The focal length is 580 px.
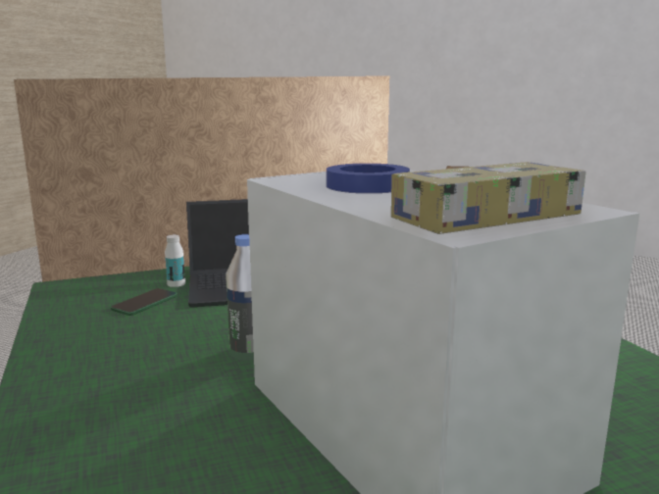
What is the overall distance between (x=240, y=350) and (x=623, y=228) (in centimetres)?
65.1

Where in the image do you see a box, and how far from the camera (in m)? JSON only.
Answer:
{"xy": [485, 195], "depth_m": 0.562}

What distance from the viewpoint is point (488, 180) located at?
560 mm

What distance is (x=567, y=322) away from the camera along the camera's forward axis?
610 mm

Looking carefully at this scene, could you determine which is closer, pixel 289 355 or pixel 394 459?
pixel 394 459

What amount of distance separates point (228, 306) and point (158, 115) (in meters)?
0.894

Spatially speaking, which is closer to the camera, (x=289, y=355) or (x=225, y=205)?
(x=289, y=355)

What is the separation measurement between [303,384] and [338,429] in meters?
0.092

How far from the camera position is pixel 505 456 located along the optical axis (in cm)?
60.9

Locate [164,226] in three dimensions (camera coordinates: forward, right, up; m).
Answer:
(1.782, -0.512, 0.062)

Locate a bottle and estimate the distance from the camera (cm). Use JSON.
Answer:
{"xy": [240, 302], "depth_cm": 100.3}

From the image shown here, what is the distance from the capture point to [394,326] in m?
0.593

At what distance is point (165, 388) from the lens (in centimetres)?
93.6

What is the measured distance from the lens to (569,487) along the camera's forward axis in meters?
0.690

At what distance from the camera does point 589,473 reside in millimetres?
707

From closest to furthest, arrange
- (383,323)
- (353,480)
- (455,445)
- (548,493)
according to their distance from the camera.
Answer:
1. (455,445)
2. (383,323)
3. (548,493)
4. (353,480)

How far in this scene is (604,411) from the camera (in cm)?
69.0

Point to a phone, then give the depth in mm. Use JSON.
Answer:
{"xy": [143, 301], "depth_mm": 1288}

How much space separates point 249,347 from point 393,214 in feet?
1.683

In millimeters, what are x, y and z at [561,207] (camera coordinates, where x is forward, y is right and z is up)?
(613, 240, 41)
